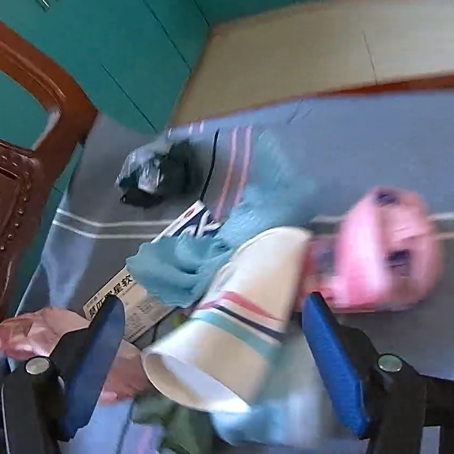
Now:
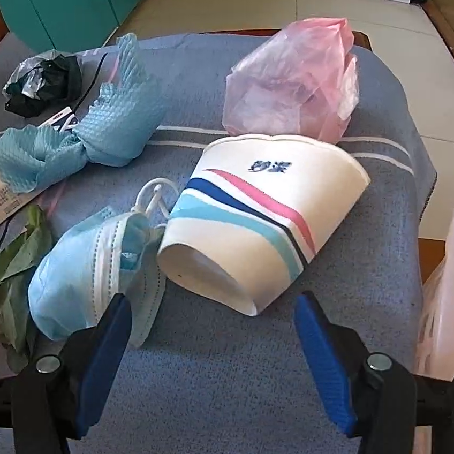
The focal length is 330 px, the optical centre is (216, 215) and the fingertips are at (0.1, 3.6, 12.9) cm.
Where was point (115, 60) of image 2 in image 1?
[231, 140]
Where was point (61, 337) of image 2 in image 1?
[244, 443]
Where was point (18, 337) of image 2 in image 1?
[201, 450]
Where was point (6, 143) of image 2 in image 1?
[147, 260]
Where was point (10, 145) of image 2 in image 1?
[152, 262]
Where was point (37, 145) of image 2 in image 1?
[181, 256]
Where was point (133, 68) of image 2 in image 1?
[279, 171]
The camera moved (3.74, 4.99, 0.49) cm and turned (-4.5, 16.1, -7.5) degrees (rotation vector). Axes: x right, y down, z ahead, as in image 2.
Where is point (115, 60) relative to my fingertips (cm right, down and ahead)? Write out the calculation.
In image 1: (231, 140)
Lens distortion: too large to triangulate
Depth by eye ≈ 27.0 cm
Right of the camera ≈ -9.2 cm
Down from the camera ≈ -14.2 cm
From the fingertips = (right, down, depth) - fingertips = (-9.2, -14.2, 27.0) - (0.1, 3.6, 12.9) = (-9.3, -17.8, 14.1) cm
Between the fingers? no
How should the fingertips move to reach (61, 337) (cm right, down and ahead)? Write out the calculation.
In image 1: (244, 443)
Lens distortion: too large to triangulate
Depth by eye ≈ 14.9 cm
Right of the camera ≈ -8.0 cm
Down from the camera ≈ 6.4 cm
From the fingertips = (right, down, depth) - fingertips = (-8.0, 6.4, 14.9) - (0.1, 3.6, 12.9) = (-8.1, 2.8, 2.0) cm
Between the fingers? no
